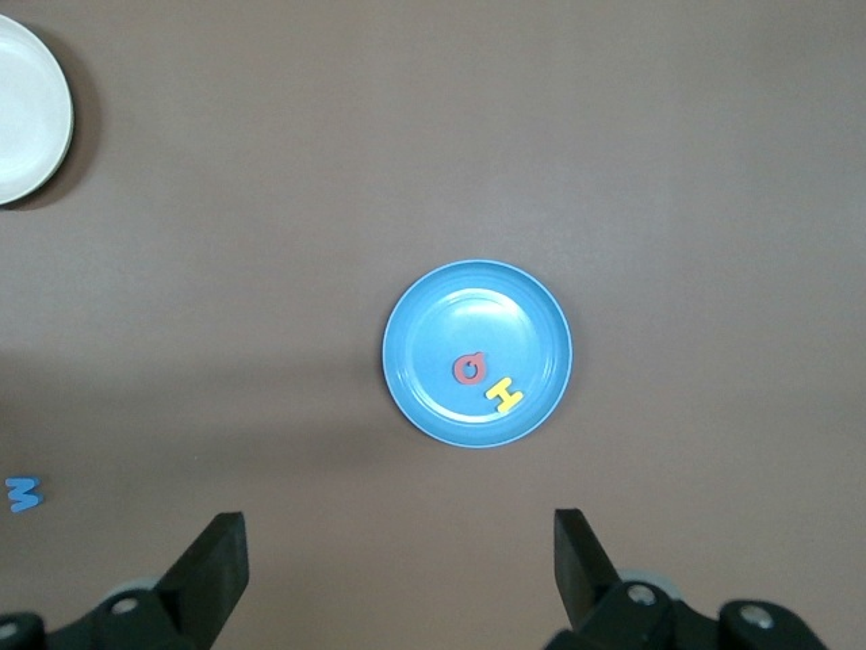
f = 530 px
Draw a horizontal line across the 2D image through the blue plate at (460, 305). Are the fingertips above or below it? below
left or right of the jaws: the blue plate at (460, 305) right
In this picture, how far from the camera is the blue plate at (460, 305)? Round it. roughly 22 in
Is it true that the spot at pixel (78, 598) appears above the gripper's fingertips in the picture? no
